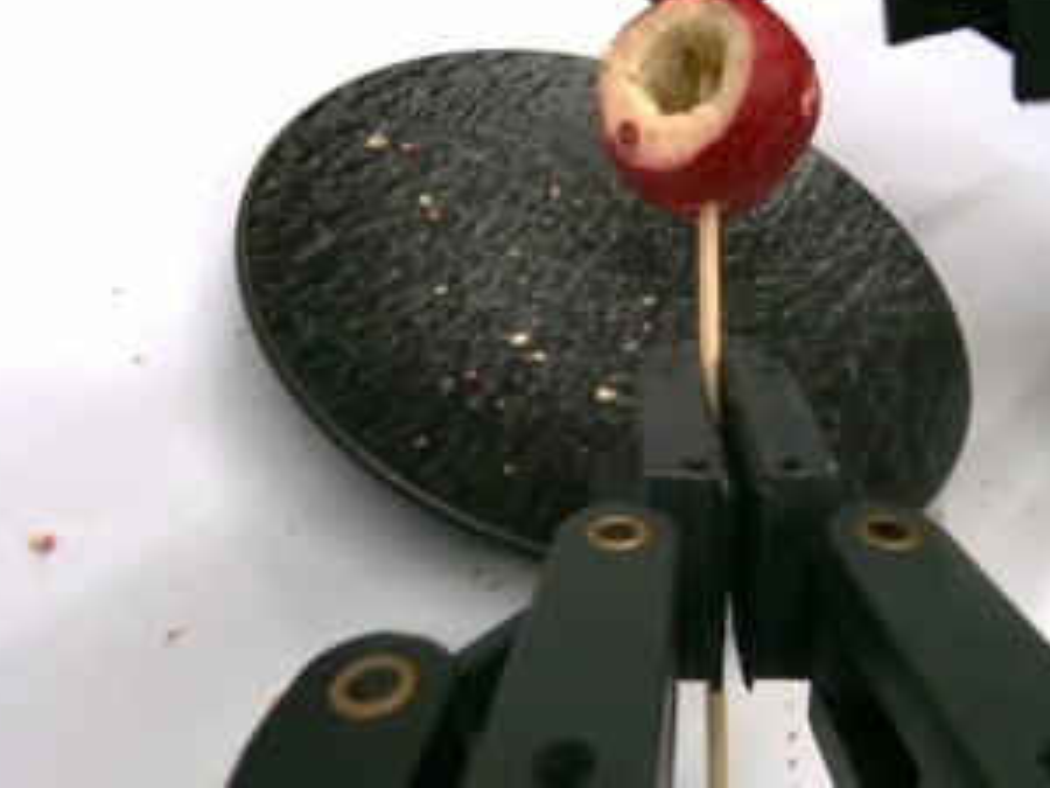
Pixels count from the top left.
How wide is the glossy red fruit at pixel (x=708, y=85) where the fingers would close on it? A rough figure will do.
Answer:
1in, roughly.
